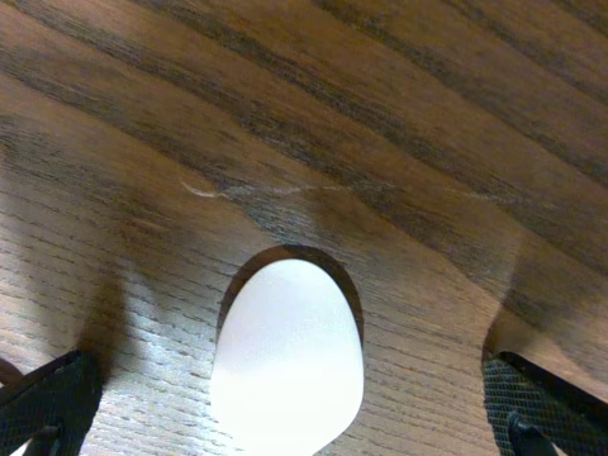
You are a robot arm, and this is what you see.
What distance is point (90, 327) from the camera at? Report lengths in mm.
In this image, the depth of point (90, 327) is roughly 90 millimeters.
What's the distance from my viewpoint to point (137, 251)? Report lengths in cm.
The distance between the lens and point (137, 251) is 8.3 centimeters.
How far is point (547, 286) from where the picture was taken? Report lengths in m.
The camera is separated from point (547, 286) by 0.093 meters.
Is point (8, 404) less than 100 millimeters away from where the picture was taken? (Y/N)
Y
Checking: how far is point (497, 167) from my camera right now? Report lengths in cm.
Point (497, 167) sits 8.1 centimeters from the camera.
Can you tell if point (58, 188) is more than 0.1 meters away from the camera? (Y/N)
N
